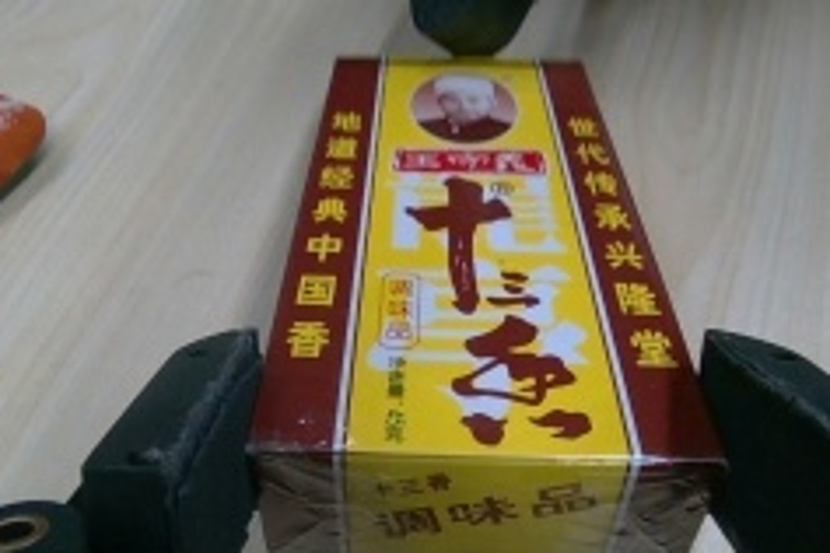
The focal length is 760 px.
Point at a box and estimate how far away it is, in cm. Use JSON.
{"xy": [481, 428], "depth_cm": 8.2}
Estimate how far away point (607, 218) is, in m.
0.115
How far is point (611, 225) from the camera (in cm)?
11.3
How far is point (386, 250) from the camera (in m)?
0.106
